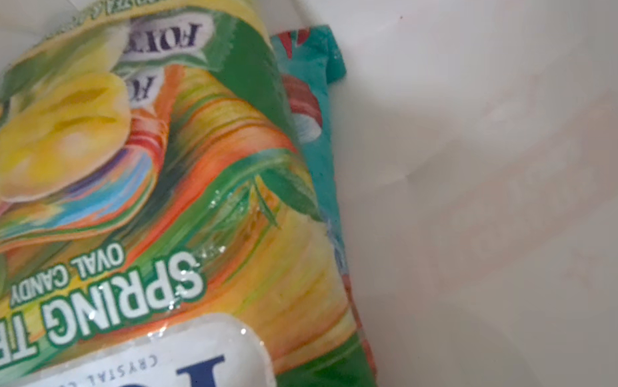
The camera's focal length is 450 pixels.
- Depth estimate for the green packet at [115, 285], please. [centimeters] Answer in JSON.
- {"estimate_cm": 10.4}
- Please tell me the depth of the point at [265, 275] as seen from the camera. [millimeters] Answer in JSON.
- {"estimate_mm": 95}
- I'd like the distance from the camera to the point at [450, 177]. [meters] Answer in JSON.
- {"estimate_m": 0.137}
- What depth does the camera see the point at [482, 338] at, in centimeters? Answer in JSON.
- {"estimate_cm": 12.5}
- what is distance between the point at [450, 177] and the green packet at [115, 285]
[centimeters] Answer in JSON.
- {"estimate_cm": 9.8}
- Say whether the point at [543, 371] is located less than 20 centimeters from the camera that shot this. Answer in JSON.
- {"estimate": true}
